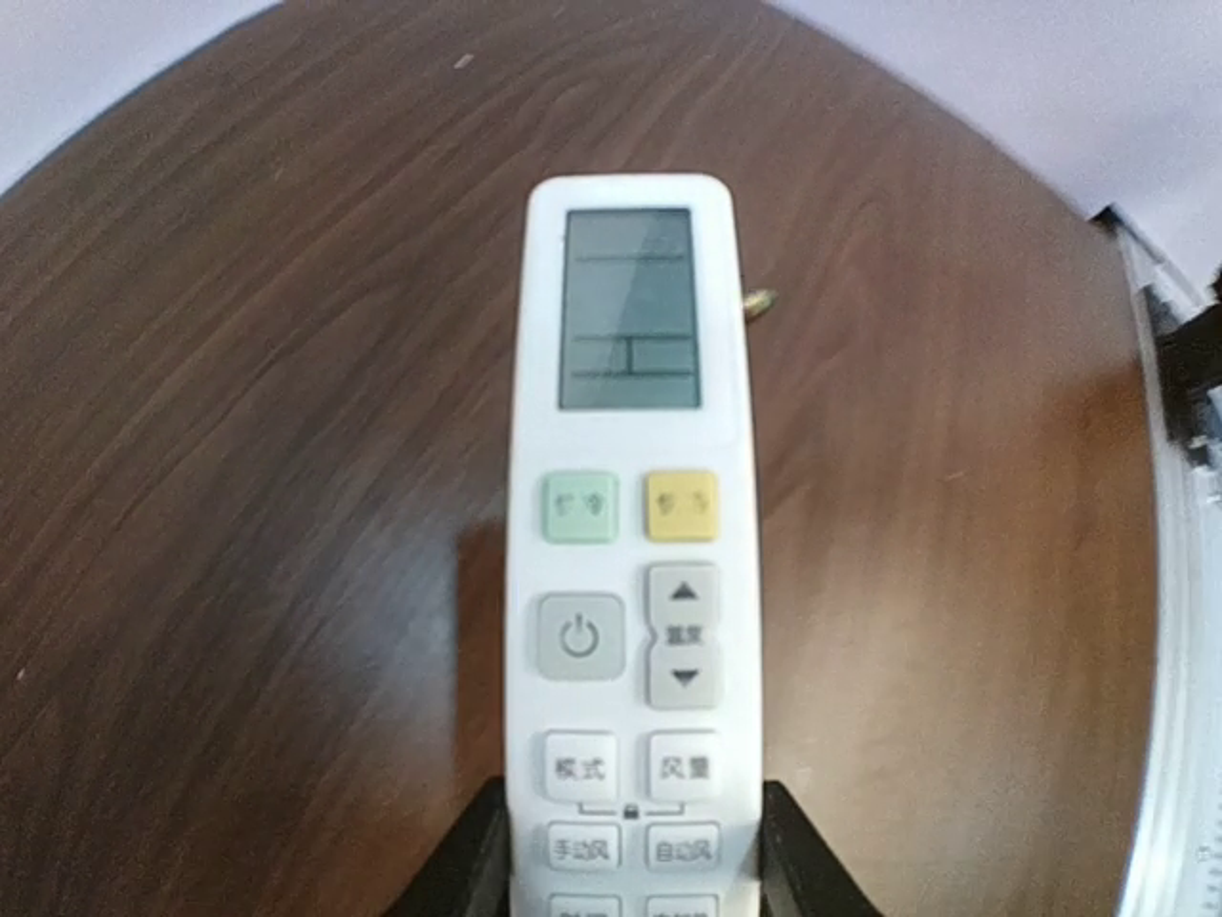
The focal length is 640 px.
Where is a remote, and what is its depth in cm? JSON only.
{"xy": [634, 744], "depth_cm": 8.0}
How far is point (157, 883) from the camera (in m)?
0.138
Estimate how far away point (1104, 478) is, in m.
0.333
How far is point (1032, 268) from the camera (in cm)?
40.5
